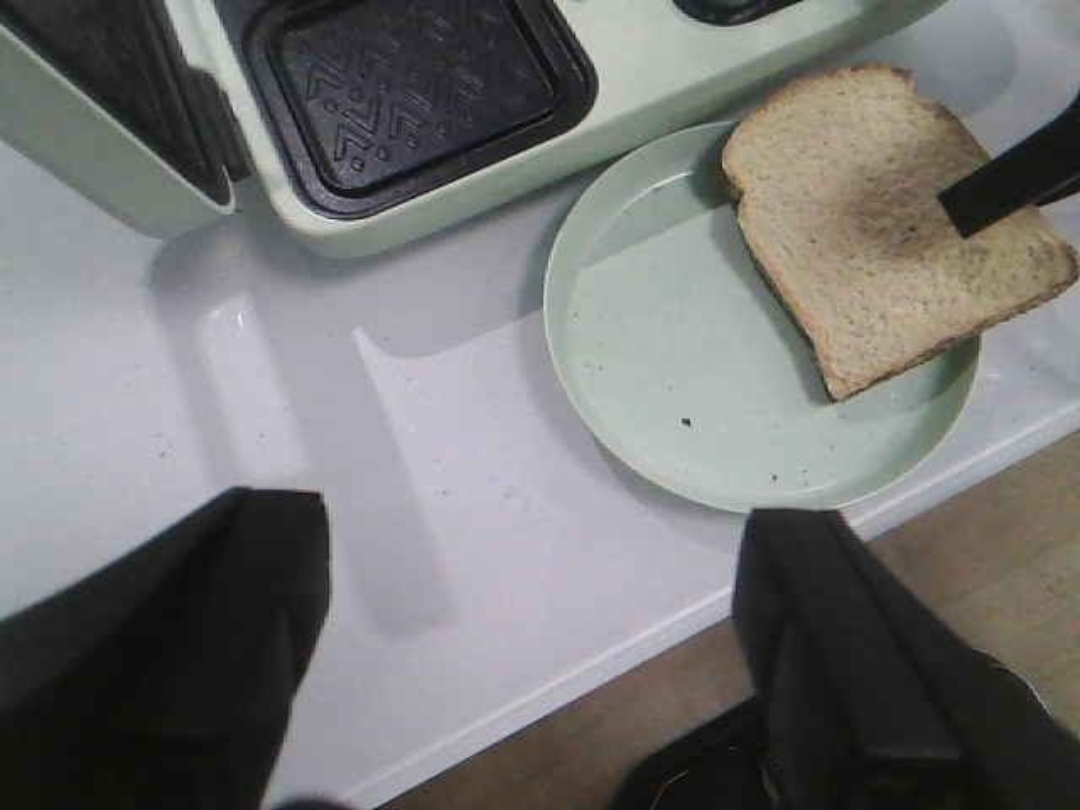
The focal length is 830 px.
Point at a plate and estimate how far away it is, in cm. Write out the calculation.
Location: (684, 367)
Edges: (576, 204), (892, 481)
Span in the image = √((892 − 576)² + (481 − 204)²) = 420 px
Real span ≈ 17.9 cm
Distance from the camera = focal length × real span / span in the image = 830 × 17.9 / 420 = 35.4 cm
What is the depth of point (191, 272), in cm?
39.6
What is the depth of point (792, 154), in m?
0.37
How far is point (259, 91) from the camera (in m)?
0.36
